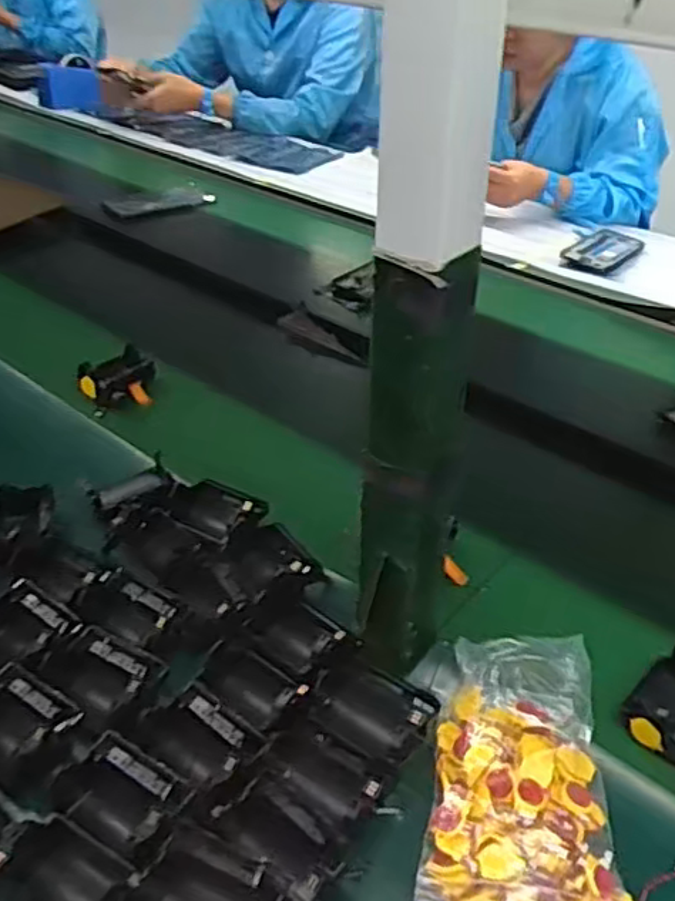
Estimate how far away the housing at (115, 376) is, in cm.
85.9
